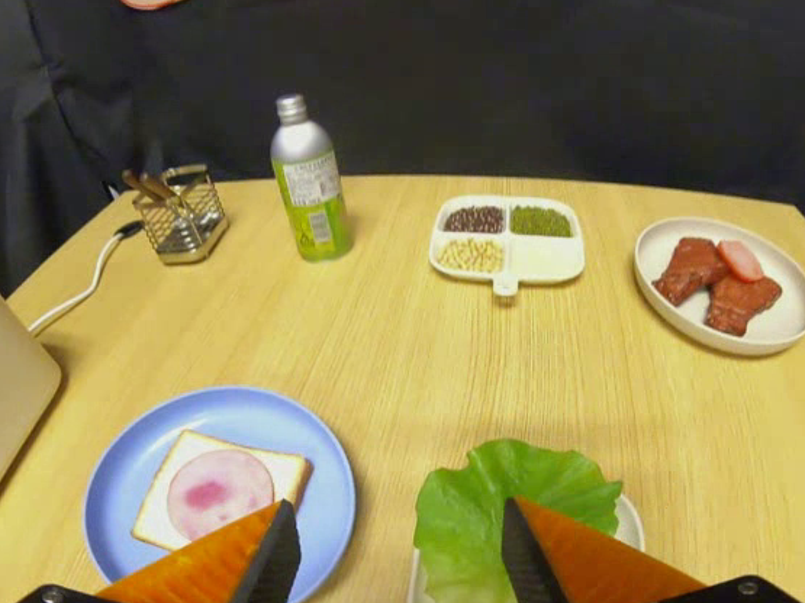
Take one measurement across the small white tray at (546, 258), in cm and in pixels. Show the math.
Physical span ≈ 16.1 cm
Opposite edges: (430, 243), (583, 249)
Apparent span = √((583 - 430)² + (249 - 243)²) = 153 px
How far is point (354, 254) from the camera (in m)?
0.527
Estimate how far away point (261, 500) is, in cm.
27.4
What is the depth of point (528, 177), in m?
0.692
